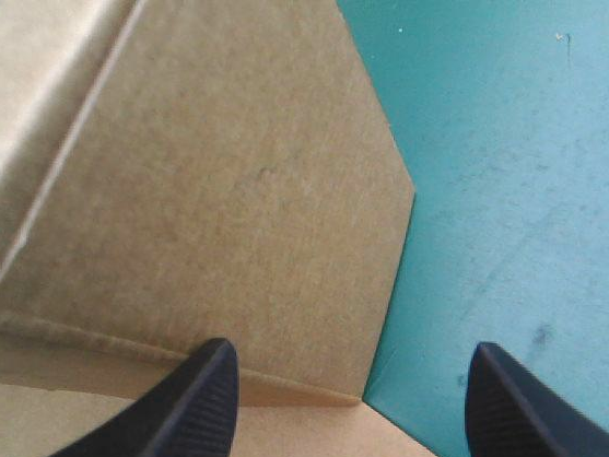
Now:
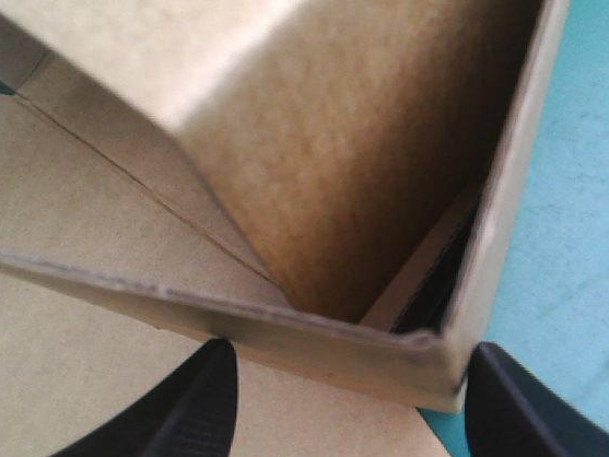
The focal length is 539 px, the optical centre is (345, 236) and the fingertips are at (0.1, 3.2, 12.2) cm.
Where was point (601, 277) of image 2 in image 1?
[505, 262]
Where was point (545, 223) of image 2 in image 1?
[442, 230]
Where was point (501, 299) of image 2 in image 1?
[423, 313]
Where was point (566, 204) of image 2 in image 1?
[456, 207]
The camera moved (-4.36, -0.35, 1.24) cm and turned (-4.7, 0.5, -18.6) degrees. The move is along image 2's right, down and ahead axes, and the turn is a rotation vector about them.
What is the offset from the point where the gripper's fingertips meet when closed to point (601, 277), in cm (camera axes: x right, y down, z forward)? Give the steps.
Match in image 1: (505, 262)
Lens distortion: small
Without the rotation = (505, 262) rotated by (4.7, -0.5, 18.6) degrees = (490, 267)
Parallax in x = 490 - 601 = -111 px
Pixels from centre = 490 - 345 = 145 px
Depth = (focal length * move right - pixels from centre * move ahead) / parallax = (539 * (-4.36) - 145 * 1.24) / (-111) = (-2350.04 - 179.8) / (-111) = -2529.84 / (-111) = 22.8 cm
Right of the camera = (x - centre x) * depth / focal length = (601 - 345) * 22.8 / 539 = 10.8 cm
Down from the camera = (y - centre y) * depth / focal length = (277 - 236) * 22.8 / 539 = 1.7 cm
From the fingertips = (right, down, depth) - fingertips = (10.8, 1.7, 22.8) - (0.1, 3.2, 12.2) = (10.7, -1.5, 10.6) cm
Between the fingers? no
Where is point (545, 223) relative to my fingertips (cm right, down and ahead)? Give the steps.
Match in image 1: (442, 230)
Lens distortion: small
Without the rotation = (442, 230) rotated by (4.7, -0.5, 18.6) degrees = (441, 217)
Parallax in x = 441 - 545 = -104 px
Pixels from centre = 441 - 345 = 96 px
Depth = (focal length * move right - pixels from centre * move ahead) / parallax = (539 * (-4.36) - 96 * 1.24) / (-104) = (-2350.04 - 119.04) / (-104) = -2469.08 / (-104) = 23.7 cm
Right of the camera = (x - centre x) * depth / focal length = (545 - 345) * 23.7 / 539 = 8.8 cm
Down from the camera = (y - centre y) * depth / focal length = (223 - 236) * 23.7 / 539 = -0.6 cm
From the fingertips = (right, down, depth) - fingertips = (8.8, -0.6, 23.7) - (0.1, 3.2, 12.2) = (8.7, -3.8, 11.5) cm
Between the fingers? no
